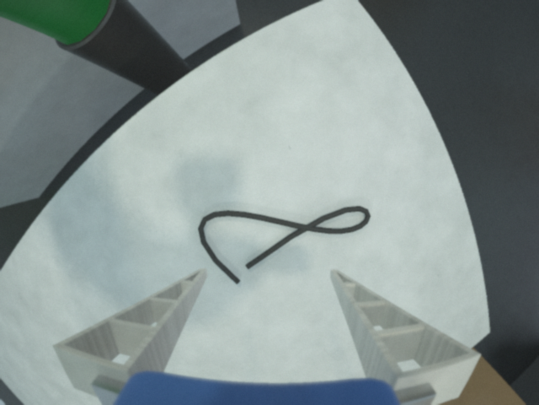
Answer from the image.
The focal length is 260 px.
Along the gripper's pointing direction, the surface at [323, 121] lies ahead of the fingertips by 3.4 in.
Compared with the fingertips, the surface at [323, 121] sits off to the side by 1.9 in to the right.
The gap between the jaw tips and the surface at [414, 130] is about 7.7 in.
